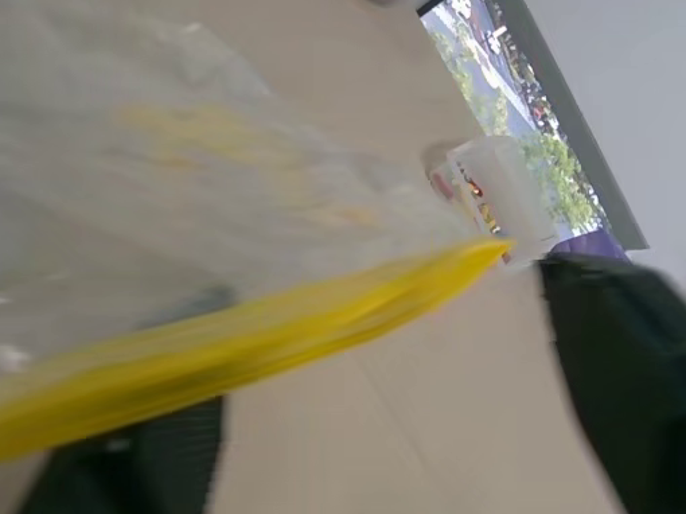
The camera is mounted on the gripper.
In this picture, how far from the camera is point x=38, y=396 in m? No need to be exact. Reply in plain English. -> Roughly 0.07 m from the viewpoint.
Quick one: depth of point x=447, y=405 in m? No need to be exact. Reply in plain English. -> Somewhere near 0.28 m.
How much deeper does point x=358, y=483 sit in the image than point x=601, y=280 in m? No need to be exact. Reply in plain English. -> By about 0.13 m.
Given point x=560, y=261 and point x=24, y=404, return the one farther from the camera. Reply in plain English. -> Farther: point x=560, y=261
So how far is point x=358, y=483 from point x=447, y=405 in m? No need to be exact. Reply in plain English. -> roughly 0.08 m
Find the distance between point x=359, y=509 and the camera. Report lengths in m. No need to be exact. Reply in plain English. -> It's about 0.20 m away.
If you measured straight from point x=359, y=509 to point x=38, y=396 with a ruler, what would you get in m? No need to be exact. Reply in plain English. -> I'd say 0.16 m.
